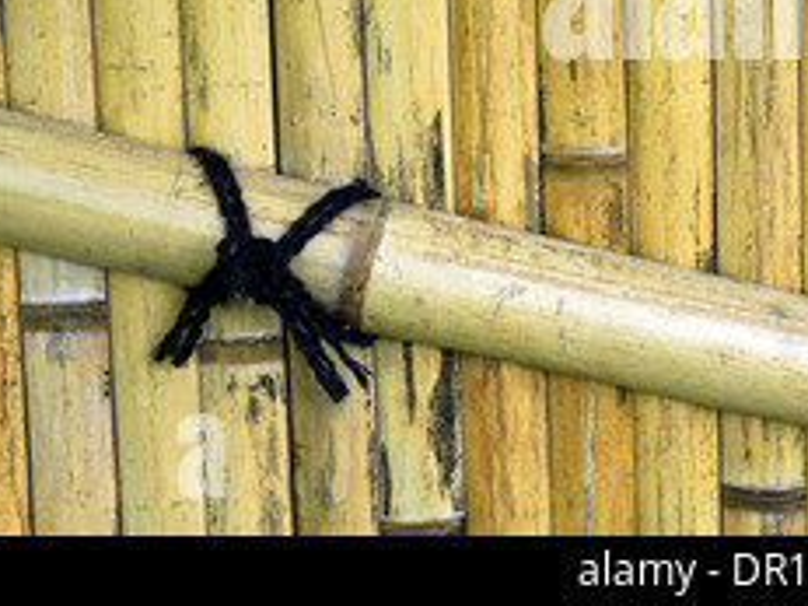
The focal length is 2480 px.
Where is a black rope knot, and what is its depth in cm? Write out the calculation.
Pixel: (271, 278)
Edges: (197, 148), (337, 401)
Apparent size = √((337 − 197)² + (401 − 148)²) = 289 px
Real size ≈ 11.6 cm
Distance from the camera = focal length × real size / apparent size = 2480 × 11.6 / 289 = 99.5 cm
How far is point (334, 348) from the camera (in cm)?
101.2
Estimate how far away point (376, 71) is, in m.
1.017
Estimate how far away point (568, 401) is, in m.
1.035
